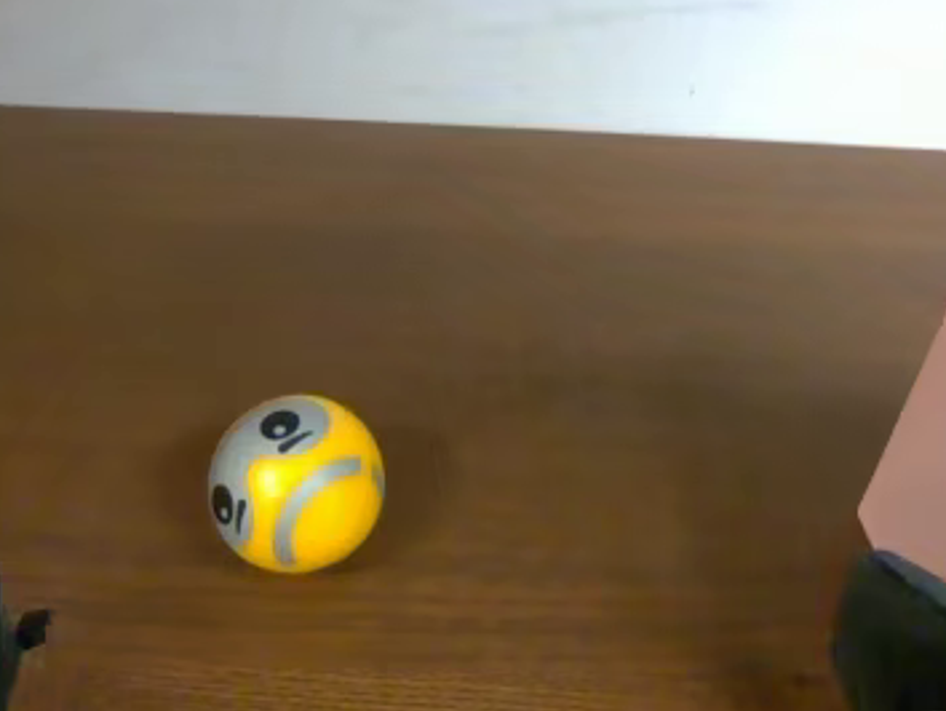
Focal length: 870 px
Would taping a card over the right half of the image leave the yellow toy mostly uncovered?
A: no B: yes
B
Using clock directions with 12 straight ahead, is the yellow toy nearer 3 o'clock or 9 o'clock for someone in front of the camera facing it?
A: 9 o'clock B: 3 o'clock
B
